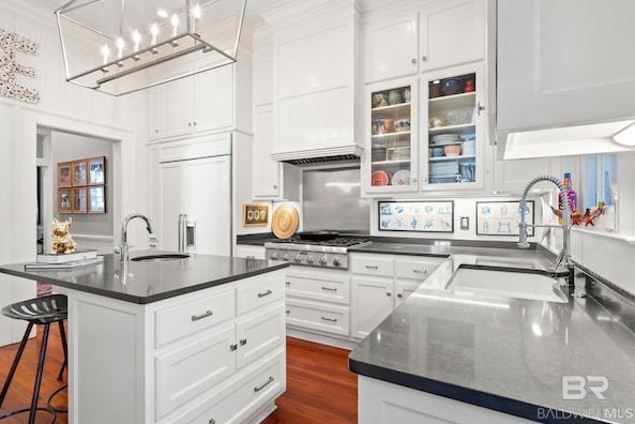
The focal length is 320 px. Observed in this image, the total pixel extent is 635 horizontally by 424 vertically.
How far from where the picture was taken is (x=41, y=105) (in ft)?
10.5

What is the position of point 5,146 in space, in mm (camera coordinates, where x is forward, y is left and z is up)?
(3003, 2808, 591)

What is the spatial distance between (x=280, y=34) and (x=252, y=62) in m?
0.54

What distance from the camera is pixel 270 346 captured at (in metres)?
1.88

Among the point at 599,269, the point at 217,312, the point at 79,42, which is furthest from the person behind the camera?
the point at 79,42

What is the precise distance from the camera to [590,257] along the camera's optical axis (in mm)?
1272

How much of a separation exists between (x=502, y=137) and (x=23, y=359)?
12.4 ft

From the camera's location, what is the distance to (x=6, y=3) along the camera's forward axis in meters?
3.00

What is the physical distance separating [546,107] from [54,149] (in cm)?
683

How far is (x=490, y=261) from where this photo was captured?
1.92 metres

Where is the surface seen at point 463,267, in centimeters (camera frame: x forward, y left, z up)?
(180, -83, -31)

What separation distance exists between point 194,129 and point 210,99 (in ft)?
1.26

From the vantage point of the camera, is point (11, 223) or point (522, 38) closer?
point (522, 38)

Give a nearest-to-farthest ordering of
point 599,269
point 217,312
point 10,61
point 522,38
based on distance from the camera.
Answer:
point 522,38, point 599,269, point 217,312, point 10,61

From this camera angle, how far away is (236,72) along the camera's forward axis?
348 cm

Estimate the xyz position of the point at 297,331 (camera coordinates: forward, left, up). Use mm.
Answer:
(3132, 196, -1168)

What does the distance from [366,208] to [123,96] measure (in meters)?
3.08

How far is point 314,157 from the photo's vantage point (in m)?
3.26

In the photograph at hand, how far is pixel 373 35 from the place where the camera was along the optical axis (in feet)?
9.77

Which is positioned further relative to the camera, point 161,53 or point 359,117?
point 161,53

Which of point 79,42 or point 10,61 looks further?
point 79,42

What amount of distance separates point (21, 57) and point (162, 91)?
1.25m

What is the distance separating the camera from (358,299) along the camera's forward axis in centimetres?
276
